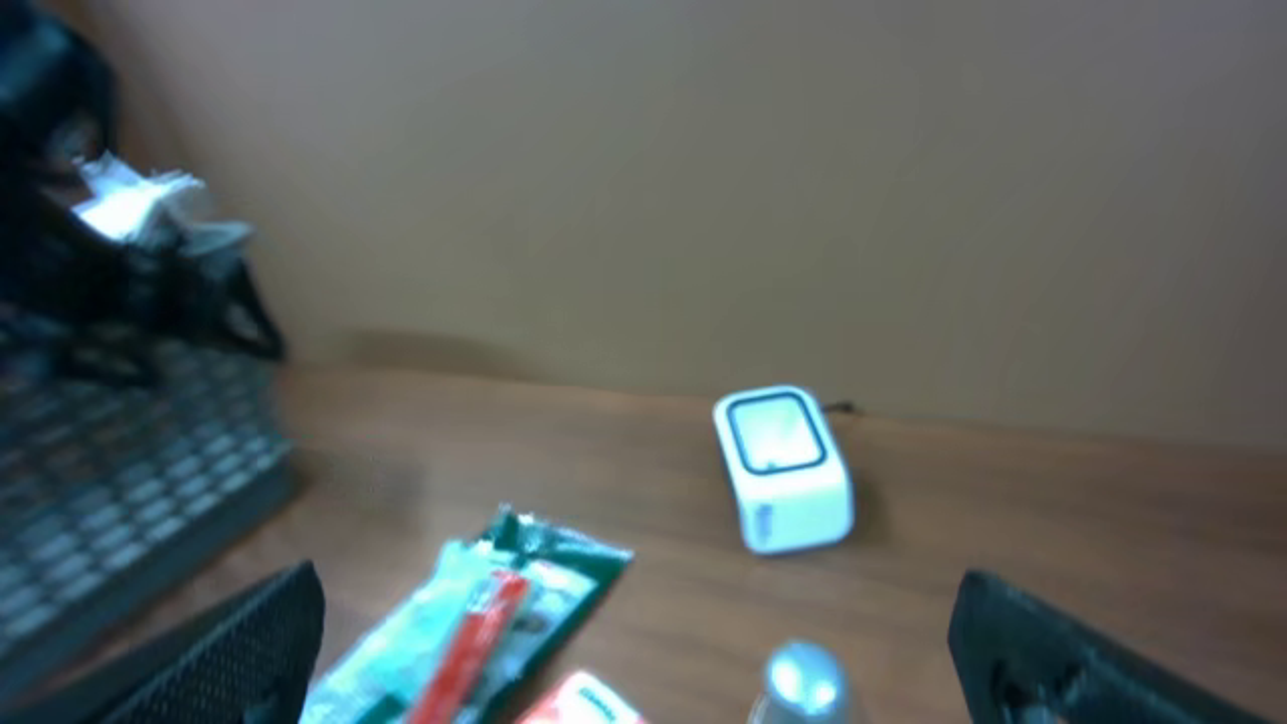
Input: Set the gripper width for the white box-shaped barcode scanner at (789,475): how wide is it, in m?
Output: 0.094 m
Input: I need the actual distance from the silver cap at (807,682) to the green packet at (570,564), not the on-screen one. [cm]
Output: 31.8 cm
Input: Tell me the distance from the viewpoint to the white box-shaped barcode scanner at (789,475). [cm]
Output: 52.5 cm
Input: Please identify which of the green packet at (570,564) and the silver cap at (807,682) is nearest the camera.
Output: the silver cap
